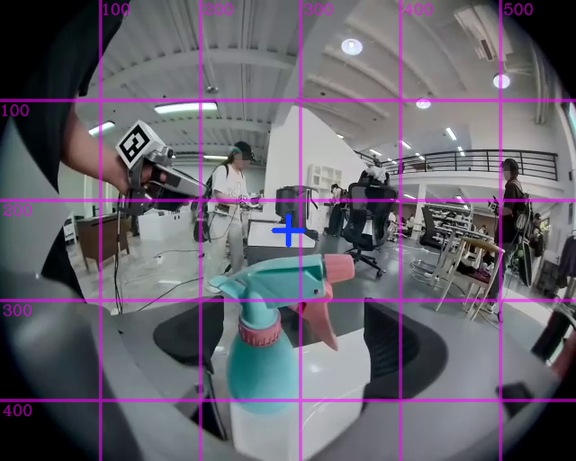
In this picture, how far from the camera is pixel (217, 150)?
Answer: around 4.22 metres
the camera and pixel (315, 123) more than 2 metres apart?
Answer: yes
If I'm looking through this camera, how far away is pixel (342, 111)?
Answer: around 5.43 metres
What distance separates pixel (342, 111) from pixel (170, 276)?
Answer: around 8.97 metres
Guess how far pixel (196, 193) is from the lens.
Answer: around 0.24 metres
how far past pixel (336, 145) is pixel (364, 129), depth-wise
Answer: around 2.56 metres
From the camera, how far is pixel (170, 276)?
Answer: around 1.48 metres
